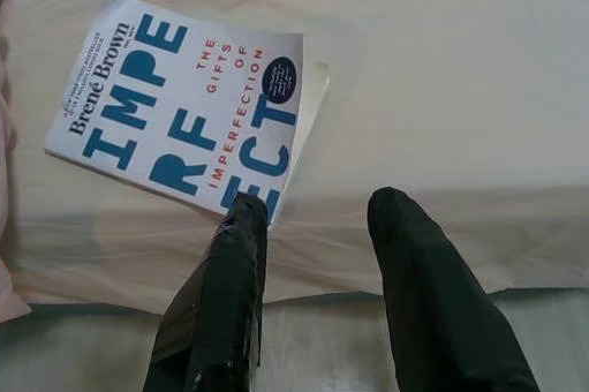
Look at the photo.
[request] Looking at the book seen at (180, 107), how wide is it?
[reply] That'd be about 0.204 meters.
